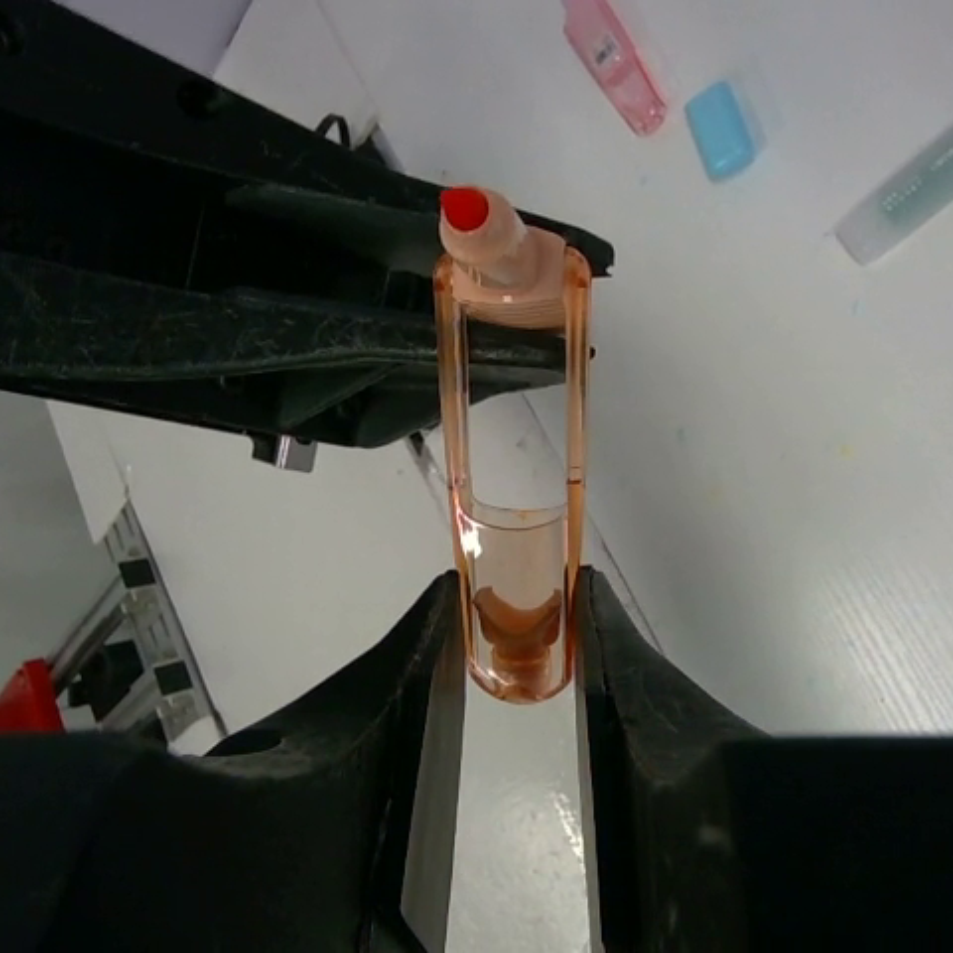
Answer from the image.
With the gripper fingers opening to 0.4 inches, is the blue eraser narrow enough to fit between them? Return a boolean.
false
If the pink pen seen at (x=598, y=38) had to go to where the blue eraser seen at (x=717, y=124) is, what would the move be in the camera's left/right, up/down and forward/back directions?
2.1 inches right; 2.5 inches down; 1.7 inches back
